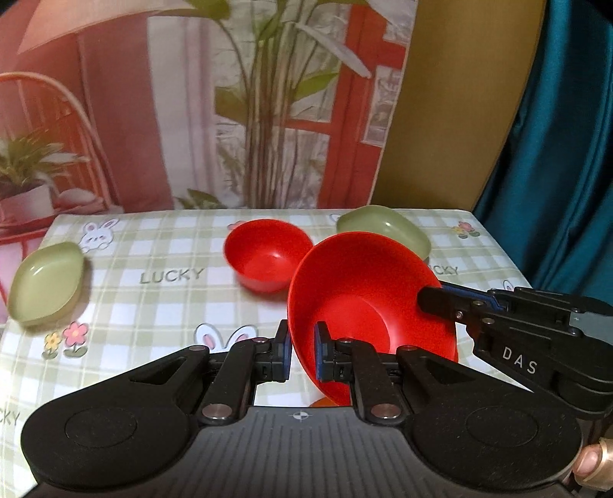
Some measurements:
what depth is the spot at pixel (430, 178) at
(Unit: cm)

Approximately 54.3 centimetres

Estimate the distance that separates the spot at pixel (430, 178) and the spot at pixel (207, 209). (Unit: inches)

Approximately 17.7 inches

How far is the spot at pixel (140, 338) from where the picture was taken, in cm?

Approximately 27.9 centimetres

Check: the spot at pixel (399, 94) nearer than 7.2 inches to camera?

No

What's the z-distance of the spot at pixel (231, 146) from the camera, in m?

Approximately 0.425 metres

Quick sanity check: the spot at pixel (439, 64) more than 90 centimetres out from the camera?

No

